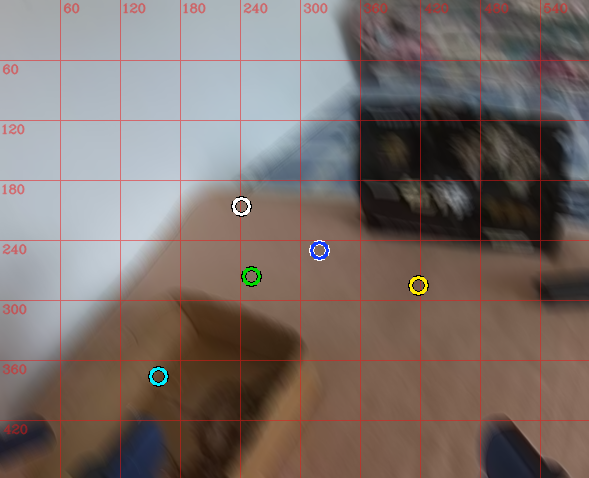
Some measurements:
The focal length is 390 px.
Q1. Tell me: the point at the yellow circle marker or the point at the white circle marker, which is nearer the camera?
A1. The point at the yellow circle marker

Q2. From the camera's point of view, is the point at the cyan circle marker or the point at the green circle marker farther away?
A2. The point at the green circle marker

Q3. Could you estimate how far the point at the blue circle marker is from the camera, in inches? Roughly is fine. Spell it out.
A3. Nineteen inches

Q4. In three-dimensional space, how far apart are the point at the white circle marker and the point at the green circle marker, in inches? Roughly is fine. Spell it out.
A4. Six inches

